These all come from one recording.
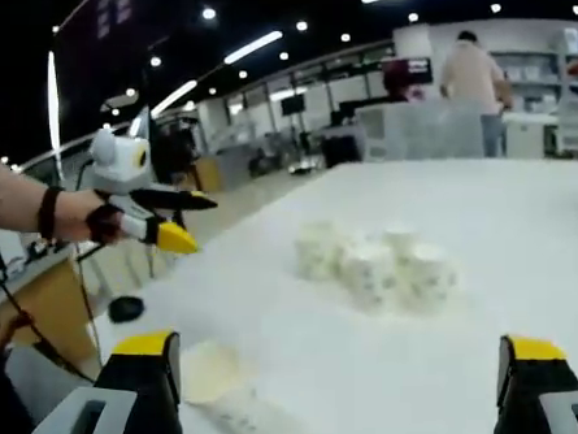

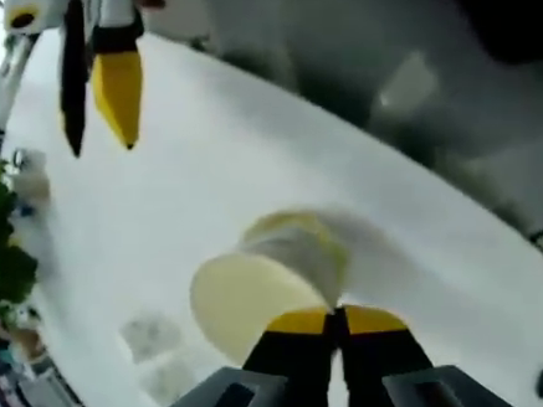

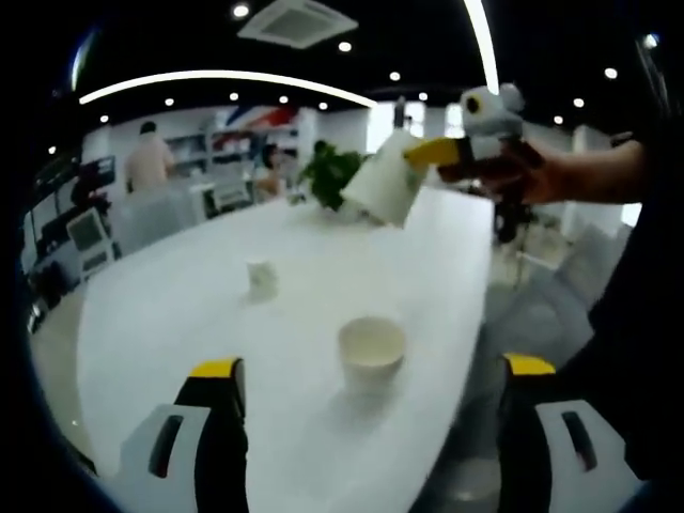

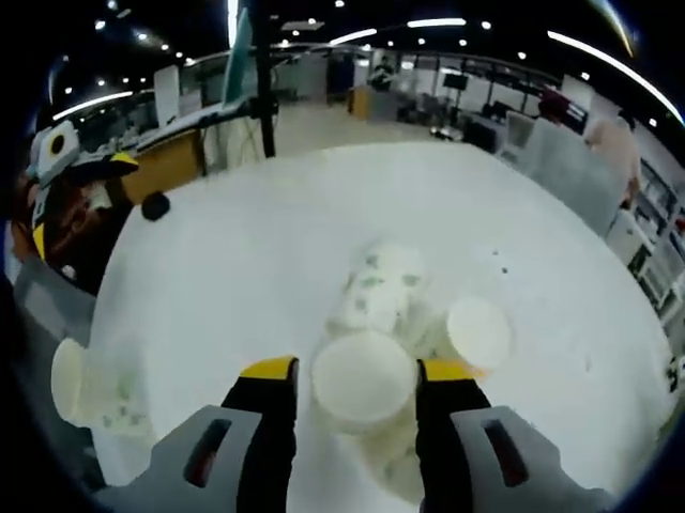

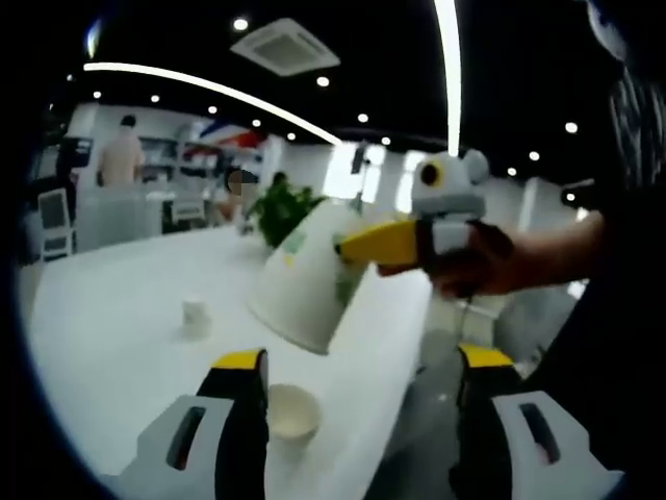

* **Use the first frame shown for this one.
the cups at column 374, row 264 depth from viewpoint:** 31 centimeters
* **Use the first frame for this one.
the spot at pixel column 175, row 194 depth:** 37 centimeters
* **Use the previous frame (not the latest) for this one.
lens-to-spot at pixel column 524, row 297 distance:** 23 centimeters
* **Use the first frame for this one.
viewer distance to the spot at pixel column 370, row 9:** 358 centimeters
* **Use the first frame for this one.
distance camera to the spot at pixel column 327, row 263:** 43 centimeters
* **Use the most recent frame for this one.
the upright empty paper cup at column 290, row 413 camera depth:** 18 centimeters
